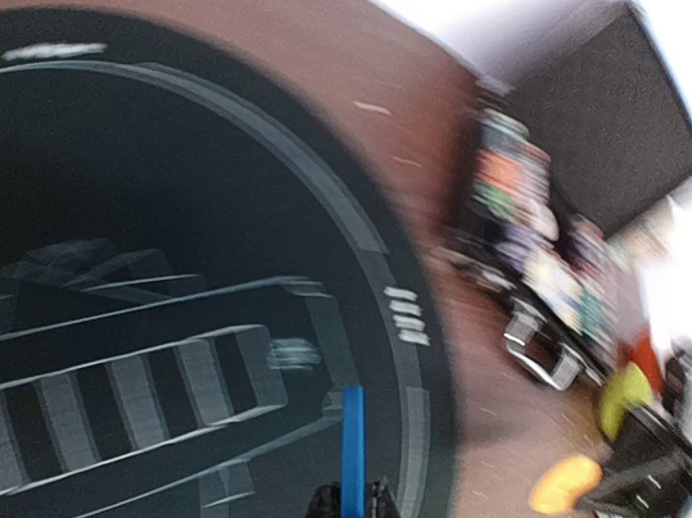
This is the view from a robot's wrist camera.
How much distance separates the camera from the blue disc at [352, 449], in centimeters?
Roughly 9.0 centimeters from the viewpoint.

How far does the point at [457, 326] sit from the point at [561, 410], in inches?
Somewhere around 7.9 inches.

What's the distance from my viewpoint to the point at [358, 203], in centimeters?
That's 30.7 centimeters.

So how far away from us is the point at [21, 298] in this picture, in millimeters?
Somewhere near 157 millimeters.

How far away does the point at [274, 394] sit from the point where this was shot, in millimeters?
That's 222 millimeters.

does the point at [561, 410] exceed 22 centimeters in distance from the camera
Yes

